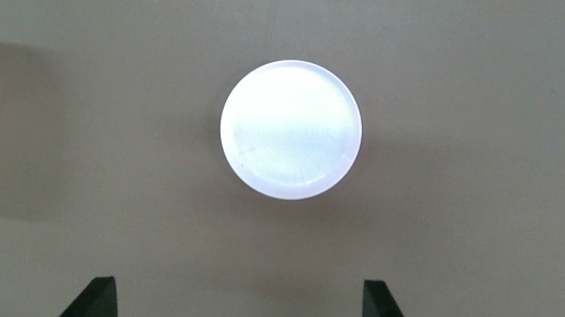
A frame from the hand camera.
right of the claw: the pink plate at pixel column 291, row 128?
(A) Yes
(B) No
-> A
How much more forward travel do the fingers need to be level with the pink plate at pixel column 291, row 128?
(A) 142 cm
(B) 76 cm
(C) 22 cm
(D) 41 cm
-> D
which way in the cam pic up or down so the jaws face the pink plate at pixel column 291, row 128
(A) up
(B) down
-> A
